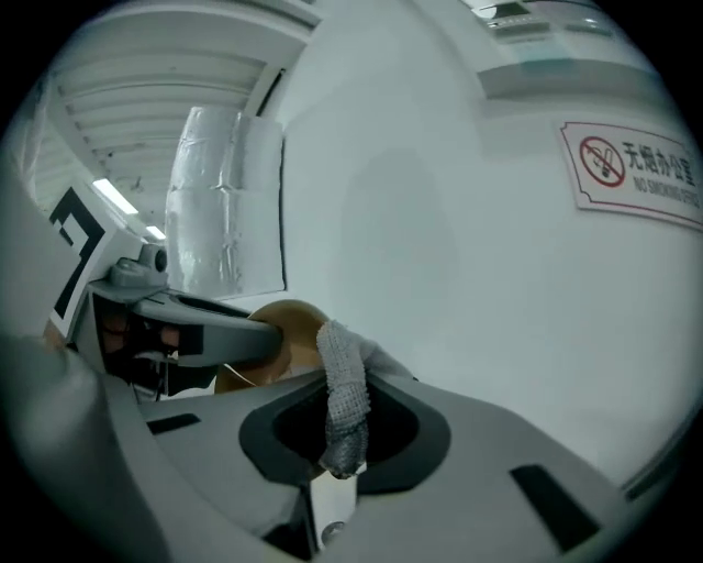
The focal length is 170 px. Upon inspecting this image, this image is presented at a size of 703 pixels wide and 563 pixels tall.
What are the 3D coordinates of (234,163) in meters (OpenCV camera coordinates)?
(-0.387, -0.395, 0.402)

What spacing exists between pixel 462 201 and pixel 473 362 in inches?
8.30

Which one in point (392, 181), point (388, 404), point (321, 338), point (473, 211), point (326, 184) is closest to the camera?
point (388, 404)

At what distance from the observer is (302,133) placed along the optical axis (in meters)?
0.423

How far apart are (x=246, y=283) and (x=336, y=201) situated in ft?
1.244

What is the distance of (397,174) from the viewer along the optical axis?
9.27 inches

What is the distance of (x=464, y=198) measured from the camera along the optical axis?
0.175m

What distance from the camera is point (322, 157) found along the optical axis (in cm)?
36.1

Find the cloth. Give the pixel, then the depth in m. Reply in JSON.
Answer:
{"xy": [343, 386], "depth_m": 0.080}

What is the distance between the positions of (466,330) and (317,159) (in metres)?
0.497

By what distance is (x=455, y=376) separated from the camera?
195 mm

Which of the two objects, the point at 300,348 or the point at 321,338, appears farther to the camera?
the point at 300,348

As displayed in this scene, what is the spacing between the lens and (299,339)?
0.445 ft

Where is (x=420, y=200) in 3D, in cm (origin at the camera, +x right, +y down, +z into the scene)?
(10.0, -12.2, 21.7)

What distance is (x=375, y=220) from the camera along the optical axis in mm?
277

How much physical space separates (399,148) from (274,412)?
1.118 feet

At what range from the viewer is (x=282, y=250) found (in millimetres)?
554

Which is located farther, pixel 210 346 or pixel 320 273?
pixel 320 273
